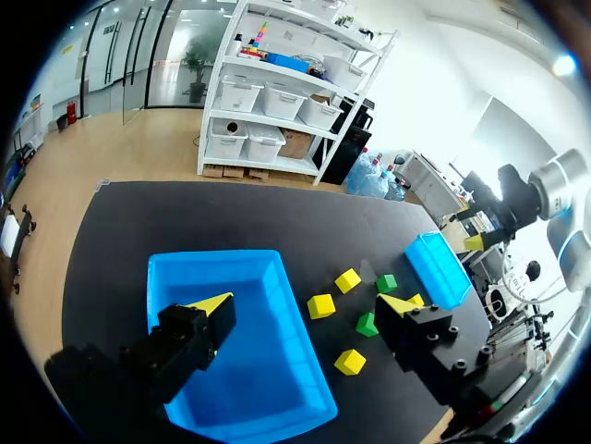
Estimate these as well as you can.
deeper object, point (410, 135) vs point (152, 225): point (410, 135)
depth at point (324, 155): 5.7 feet
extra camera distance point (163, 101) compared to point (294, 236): 4.8 feet
